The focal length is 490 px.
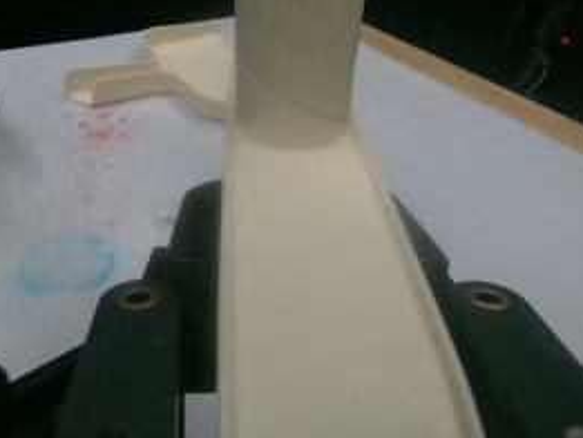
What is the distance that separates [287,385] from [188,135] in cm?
31.7

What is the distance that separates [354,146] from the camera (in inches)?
4.09

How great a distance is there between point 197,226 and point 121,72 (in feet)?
1.136

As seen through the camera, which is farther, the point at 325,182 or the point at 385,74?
the point at 385,74

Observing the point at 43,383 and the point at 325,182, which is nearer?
the point at 43,383

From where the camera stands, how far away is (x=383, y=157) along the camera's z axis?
0.368 meters

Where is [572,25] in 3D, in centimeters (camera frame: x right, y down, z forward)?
(93.1, -64.4, 168.0)

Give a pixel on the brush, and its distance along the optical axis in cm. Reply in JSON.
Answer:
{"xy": [311, 275], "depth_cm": 7.7}

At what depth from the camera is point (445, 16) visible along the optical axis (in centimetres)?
147.0

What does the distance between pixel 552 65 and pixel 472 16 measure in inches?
18.05

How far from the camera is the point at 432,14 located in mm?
1445

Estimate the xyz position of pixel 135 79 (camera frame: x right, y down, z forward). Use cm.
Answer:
(-12.6, -11.3, 38.0)

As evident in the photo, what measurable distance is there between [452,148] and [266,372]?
1.174ft

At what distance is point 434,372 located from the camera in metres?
0.065

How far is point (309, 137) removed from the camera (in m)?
0.104

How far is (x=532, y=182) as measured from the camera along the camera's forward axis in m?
0.366

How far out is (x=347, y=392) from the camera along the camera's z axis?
2.47 inches

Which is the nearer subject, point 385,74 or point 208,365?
point 208,365
